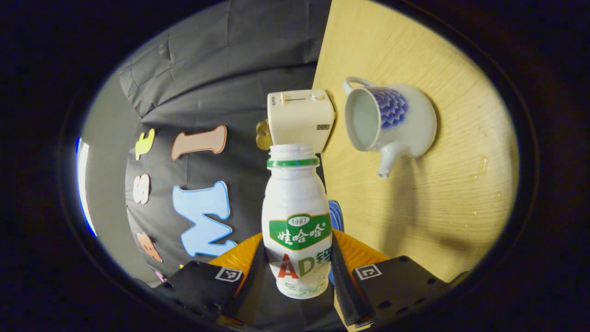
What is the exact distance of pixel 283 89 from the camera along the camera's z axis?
24.56 inches

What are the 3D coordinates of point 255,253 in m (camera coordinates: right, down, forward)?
(-0.030, 0.075, 0.094)

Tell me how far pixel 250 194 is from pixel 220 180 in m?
0.139

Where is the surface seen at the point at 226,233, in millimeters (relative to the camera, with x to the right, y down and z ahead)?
(-252, 274, 461)

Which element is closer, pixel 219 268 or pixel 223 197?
pixel 219 268

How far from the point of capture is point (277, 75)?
61.1cm

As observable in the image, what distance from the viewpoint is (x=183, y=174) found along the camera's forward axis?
519 mm

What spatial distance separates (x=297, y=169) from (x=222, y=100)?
741 mm

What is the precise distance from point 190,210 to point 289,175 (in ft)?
1.963

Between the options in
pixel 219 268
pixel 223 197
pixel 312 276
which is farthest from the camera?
pixel 223 197

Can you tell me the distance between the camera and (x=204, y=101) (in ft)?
2.010

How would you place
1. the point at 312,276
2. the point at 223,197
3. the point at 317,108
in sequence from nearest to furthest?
the point at 312,276
the point at 317,108
the point at 223,197

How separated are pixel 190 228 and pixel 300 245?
61.8cm

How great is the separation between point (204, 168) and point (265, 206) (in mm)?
550

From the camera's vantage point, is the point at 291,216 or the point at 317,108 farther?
the point at 317,108

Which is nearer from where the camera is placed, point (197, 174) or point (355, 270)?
point (355, 270)

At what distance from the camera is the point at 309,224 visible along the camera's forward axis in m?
0.094

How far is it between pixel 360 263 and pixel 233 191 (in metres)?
0.509

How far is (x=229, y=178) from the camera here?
1.704ft

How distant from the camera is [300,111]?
0.323 metres

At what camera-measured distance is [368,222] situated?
0.944ft

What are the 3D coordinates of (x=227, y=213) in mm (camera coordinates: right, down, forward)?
(-242, 184, 480)

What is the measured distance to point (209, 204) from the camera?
19.12 inches
